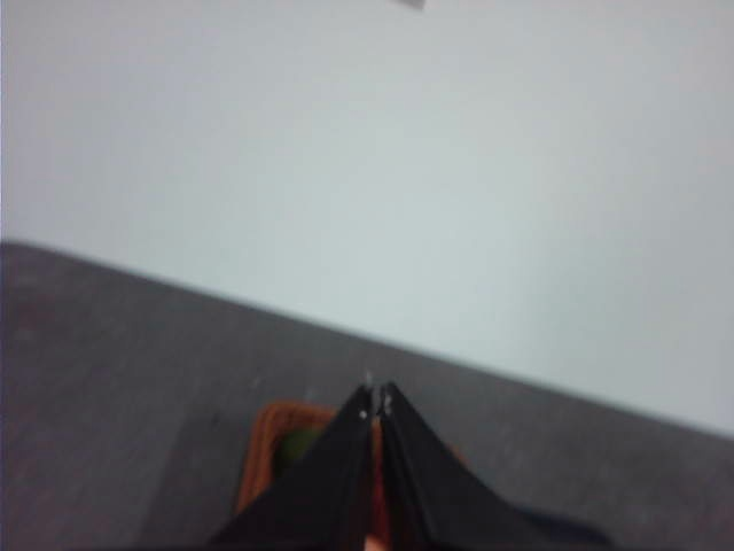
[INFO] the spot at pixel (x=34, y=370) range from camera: 49.5 centimetres
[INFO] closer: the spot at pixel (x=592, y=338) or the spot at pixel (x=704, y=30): the spot at pixel (x=704, y=30)
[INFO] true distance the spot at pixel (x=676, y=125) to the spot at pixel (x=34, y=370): 83.4 centimetres
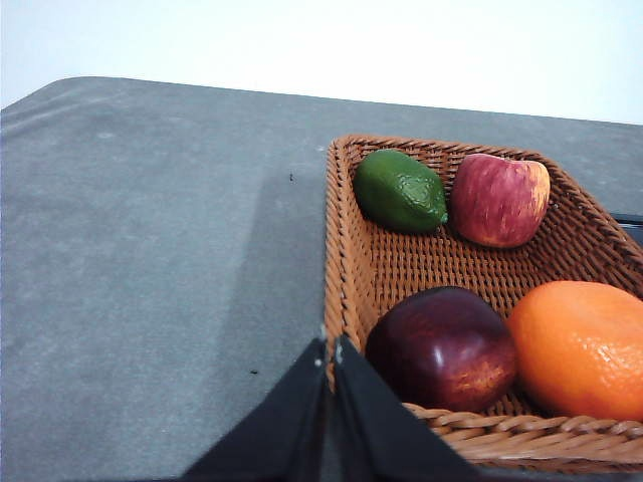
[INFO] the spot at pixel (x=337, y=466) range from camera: 21.8 centimetres
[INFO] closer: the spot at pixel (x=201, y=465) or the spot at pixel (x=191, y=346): the spot at pixel (x=201, y=465)
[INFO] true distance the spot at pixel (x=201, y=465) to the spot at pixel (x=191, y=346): 20.9 centimetres
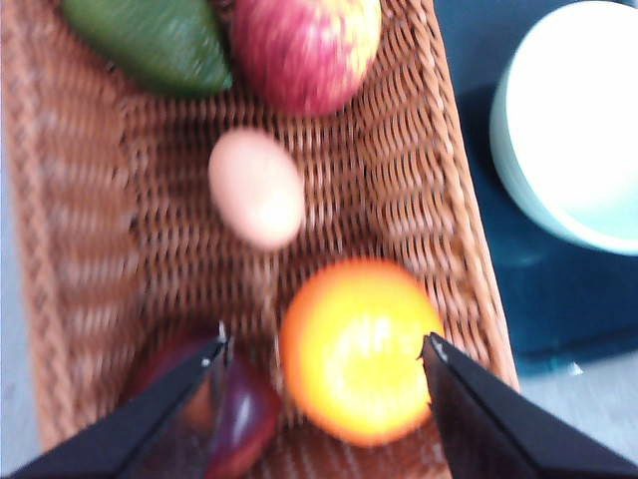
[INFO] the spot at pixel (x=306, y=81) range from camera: 20.8 centimetres
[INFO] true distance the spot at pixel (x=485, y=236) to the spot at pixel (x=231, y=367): 18.2 centimetres
